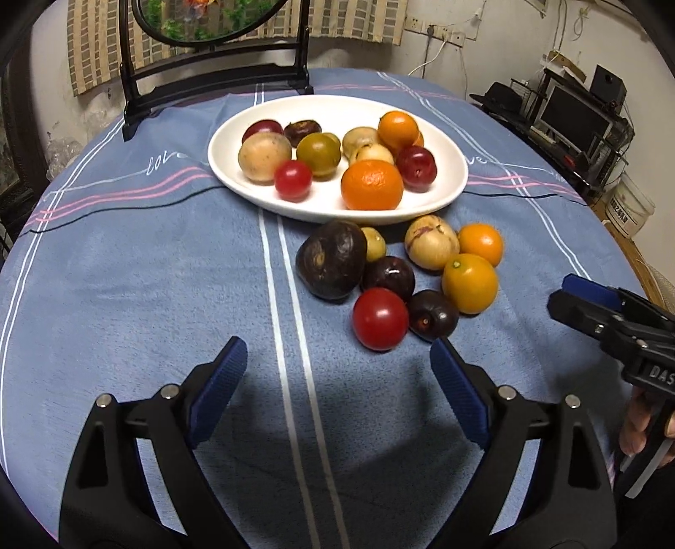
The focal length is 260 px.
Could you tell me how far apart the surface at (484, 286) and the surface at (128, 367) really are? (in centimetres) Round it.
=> 22 centimetres.
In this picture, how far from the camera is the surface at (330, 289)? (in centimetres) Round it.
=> 14 centimetres.
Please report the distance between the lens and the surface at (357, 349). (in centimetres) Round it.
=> 14 centimetres.
